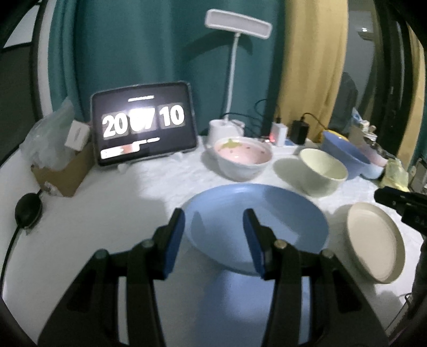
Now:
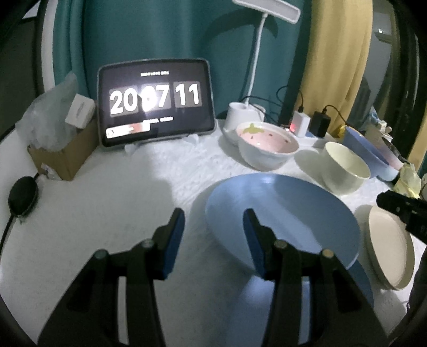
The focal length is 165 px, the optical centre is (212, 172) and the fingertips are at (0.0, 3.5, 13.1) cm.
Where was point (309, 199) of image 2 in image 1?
[286, 205]
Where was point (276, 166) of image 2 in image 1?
[252, 176]
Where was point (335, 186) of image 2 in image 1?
[312, 190]
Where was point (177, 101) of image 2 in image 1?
[161, 123]
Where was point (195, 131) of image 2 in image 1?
[179, 149]
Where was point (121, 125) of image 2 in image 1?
[113, 147]
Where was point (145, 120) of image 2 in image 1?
[135, 142]
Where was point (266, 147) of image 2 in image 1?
[244, 159]
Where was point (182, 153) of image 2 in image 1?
[168, 170]
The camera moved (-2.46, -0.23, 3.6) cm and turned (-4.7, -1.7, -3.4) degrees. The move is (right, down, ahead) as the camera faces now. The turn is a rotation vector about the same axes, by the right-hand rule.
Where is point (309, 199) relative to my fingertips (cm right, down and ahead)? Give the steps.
Same point in image 1: (286, 205)
Lens distortion: too large to triangulate
Depth: about 21.7 cm
Right of the camera: about 14.8 cm
Down from the camera: about 4.2 cm
Offset = (right, down, depth) - fingertips = (14.8, 4.2, 21.7) - (0.0, 3.5, 13.1) = (14.8, 0.7, 8.6) cm
Between the fingers? no
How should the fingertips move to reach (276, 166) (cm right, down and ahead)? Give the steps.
Same point in image 1: (252, 176)
Lens distortion: too large to triangulate
Depth: about 26.3 cm
Right of the camera: about 10.9 cm
Down from the camera: about -1.0 cm
Offset = (right, down, depth) - fingertips = (10.9, -1.0, 26.3) - (0.0, 3.5, 13.1) = (10.9, -4.5, 13.2) cm
Between the fingers? no
